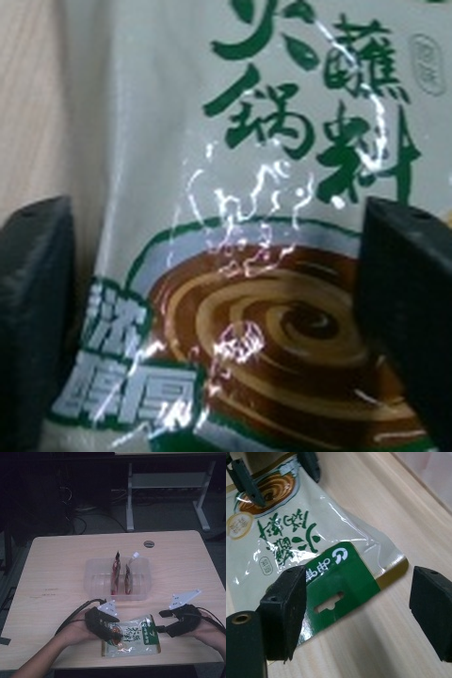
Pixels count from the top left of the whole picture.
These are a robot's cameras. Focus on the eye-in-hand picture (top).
more distant: the packet at (306, 115) or the point at (323, 336):
the packet at (306, 115)
3D distance between the point at (100, 205) and the packet at (306, 115):
2.0 inches
the point at (100, 205) depth (from camera):
3.6 inches
the point at (152, 95) depth:
4.5 inches
the point at (19, 336) depth estimate:
2.6 inches
lens-to-point at (71, 108) distance:
4.8 inches
distance from camera to the point at (196, 270):
3.8 inches
